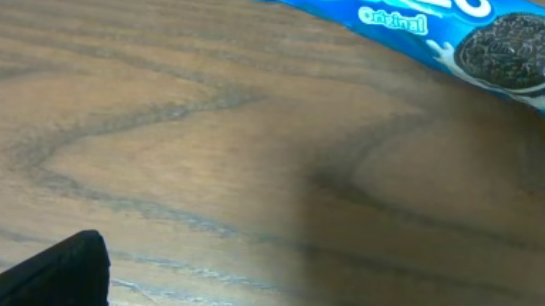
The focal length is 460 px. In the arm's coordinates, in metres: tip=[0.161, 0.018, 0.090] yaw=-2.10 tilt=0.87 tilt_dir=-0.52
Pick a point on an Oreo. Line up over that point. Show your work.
Oreo: pixel (444, 12)
Where the gripper would land: (326, 289)
Error right in the image ≈ 0.049 m
Error up in the image ≈ 0.105 m
Image right, in the arm's axes = (cos(yaw), sin(yaw)) = (cos(-2.10), sin(-2.10)) = (-0.505, -0.863)
Image up, in the arm's axes = (-sin(yaw), cos(yaw)) = (0.863, -0.505)
Move = error right × image right + error up × image up = 0.049 × (-0.505, -0.863) + 0.105 × (0.863, -0.505) = (0.066, -0.095) m
Target = tip + move = (0.161, 0.018) + (0.066, -0.095) = (0.227, -0.077) m
Length of the move = √(0.066² + (-0.095)²) = 0.116 m
Lined up before the move (within 0.02 m)? 0.116 ≥ 0.02, so no
